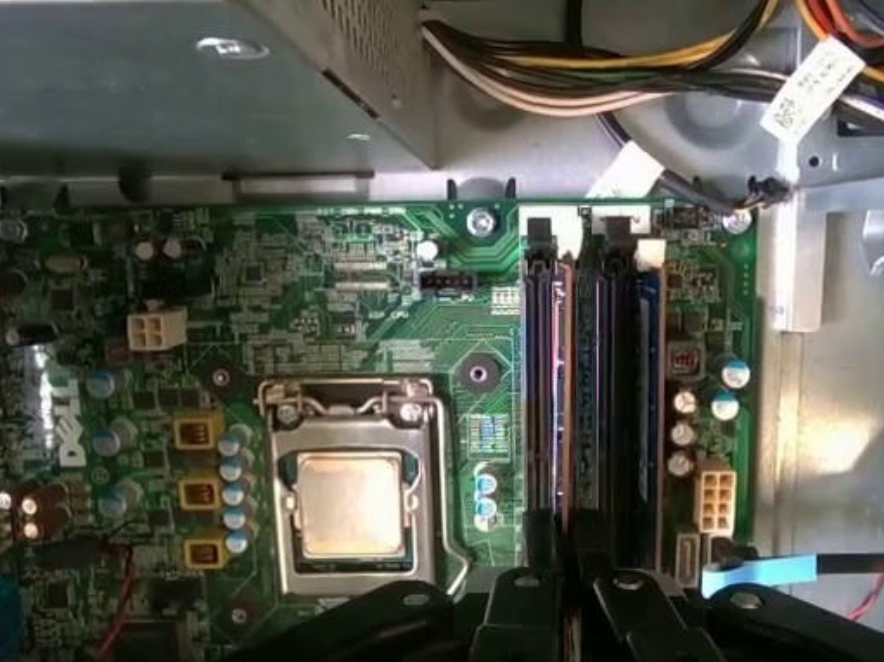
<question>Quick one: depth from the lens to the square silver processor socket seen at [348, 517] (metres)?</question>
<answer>0.199 m</answer>
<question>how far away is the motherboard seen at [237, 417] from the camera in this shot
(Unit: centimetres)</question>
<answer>19.9 cm</answer>
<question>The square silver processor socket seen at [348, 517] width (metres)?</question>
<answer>0.031 m</answer>
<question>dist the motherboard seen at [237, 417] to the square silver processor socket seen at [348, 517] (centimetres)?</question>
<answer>4.4 cm</answer>
